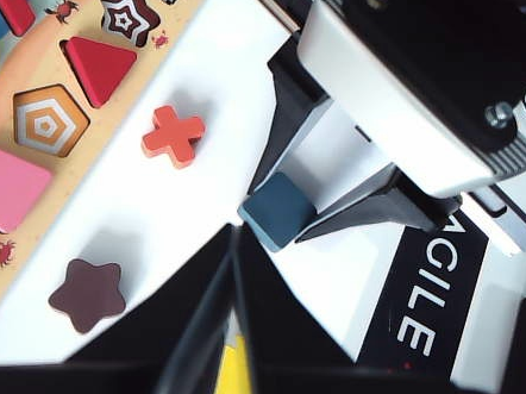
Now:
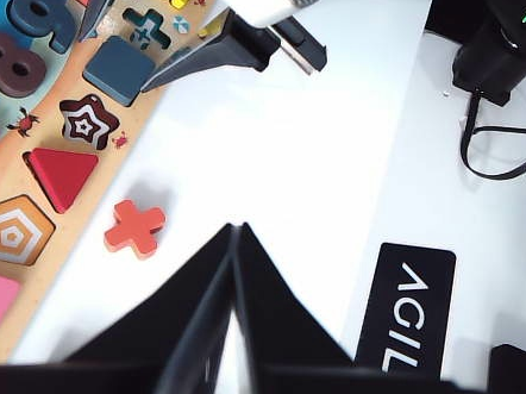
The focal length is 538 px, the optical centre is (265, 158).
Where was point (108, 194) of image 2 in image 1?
[146, 95]
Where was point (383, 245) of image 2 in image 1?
hidden
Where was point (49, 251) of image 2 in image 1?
[82, 145]
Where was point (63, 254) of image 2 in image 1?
[97, 150]
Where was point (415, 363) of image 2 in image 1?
[443, 303]
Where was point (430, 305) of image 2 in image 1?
[464, 248]
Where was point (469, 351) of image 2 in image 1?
[499, 299]
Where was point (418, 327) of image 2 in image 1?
[449, 269]
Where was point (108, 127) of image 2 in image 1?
[149, 25]
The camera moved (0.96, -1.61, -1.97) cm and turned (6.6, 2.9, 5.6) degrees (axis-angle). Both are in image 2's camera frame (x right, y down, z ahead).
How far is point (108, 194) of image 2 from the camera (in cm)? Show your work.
In image 1: (146, 95)
Lens distortion: small
With the camera's turn undone = (146, 95) rotated by (-6.6, -2.9, -5.6) degrees = (115, 170)
Shift in y = 170 - 194 = -24 px
Pixels from centre = 170 - 158 = 12 px
Depth = (focal length * move down - pixels from centre * move ahead) / shift = (538 * (-1.61) - 12 * (-1.97)) / (-24) = (-866.18 - (-23.64)) / (-24) = -842.54 / (-24) = 35.1 cm
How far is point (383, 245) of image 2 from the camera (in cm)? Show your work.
In image 1: hidden, so can't triangulate
Estimated depth: about 47.1 cm
